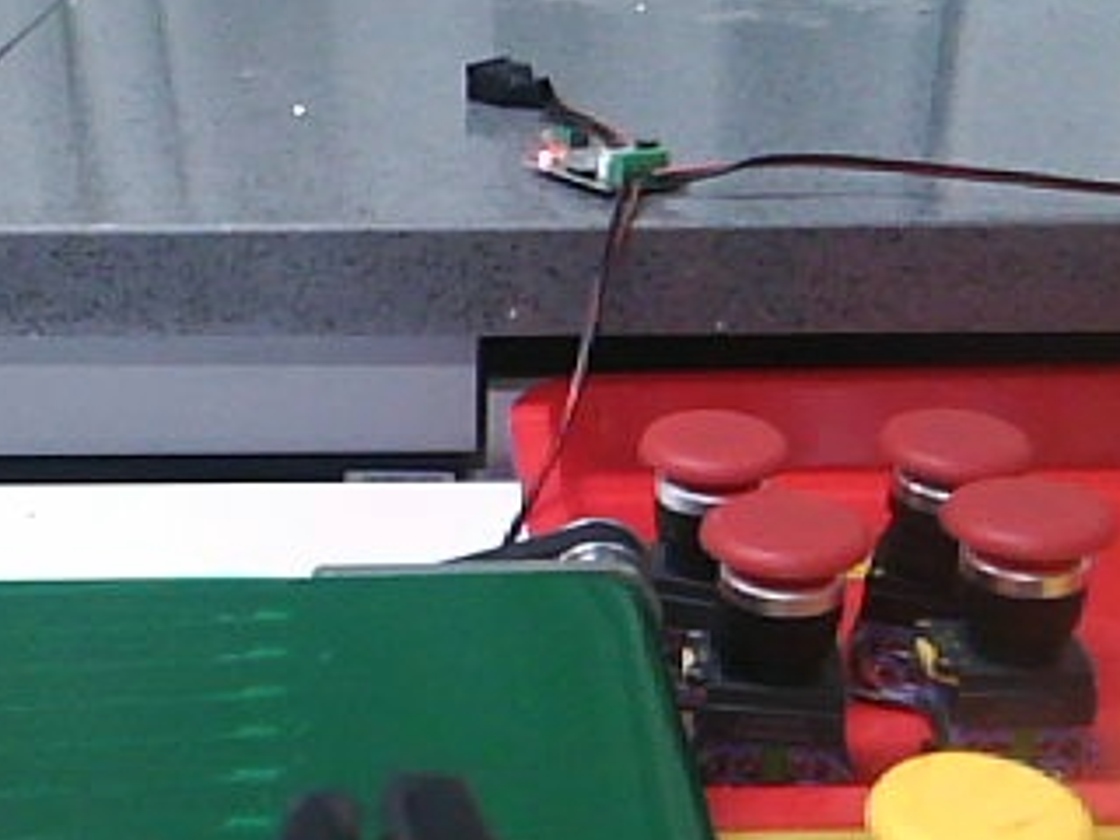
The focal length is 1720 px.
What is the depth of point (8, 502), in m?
0.592
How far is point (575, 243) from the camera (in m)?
0.553
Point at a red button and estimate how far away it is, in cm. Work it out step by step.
Location: (778, 533)
Endpoints: (705, 524), (867, 551)
Size in the image = sqrt((867 - 705)**2 + (551 - 524)**2) = 164 px
True size ~ 3.6 cm
Distance = focal length * true size / size in the image = 1720 * 3.6 / 164 = 37.8 cm
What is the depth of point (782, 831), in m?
0.372
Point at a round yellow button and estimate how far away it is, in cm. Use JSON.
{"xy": [974, 824], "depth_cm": 29.7}
